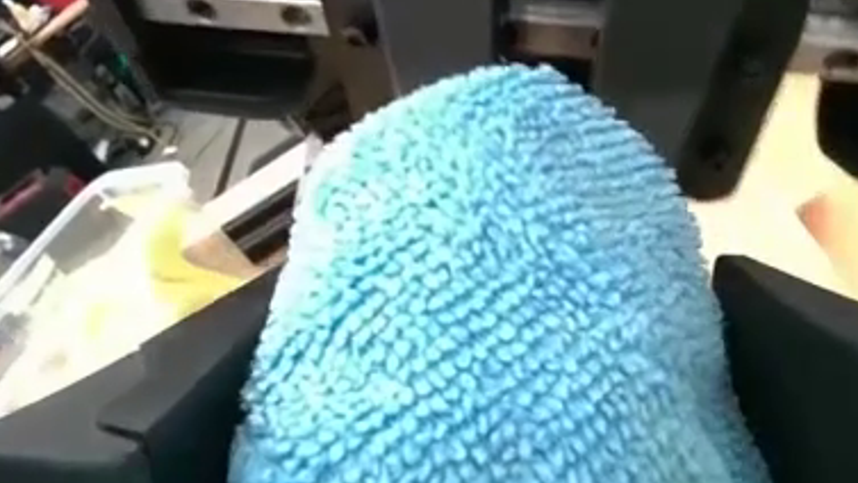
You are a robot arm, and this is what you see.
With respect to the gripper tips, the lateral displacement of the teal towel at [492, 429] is 0.7 cm to the left.
